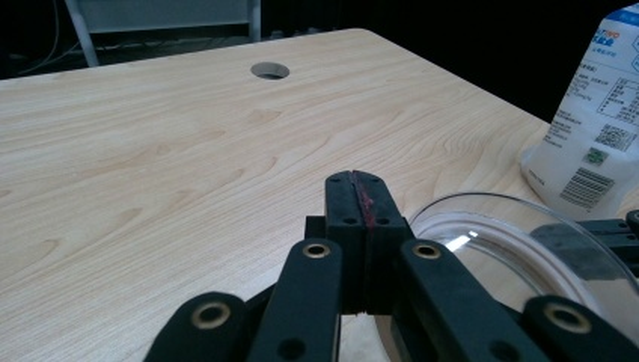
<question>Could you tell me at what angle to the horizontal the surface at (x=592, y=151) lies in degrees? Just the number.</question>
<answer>77</answer>
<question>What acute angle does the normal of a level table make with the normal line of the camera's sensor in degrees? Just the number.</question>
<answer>47</answer>
